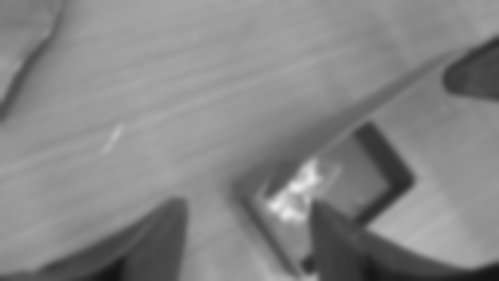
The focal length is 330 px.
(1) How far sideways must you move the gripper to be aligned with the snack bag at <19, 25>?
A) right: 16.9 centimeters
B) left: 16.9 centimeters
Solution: B
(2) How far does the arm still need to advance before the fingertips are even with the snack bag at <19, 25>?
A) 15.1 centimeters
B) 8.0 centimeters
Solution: A
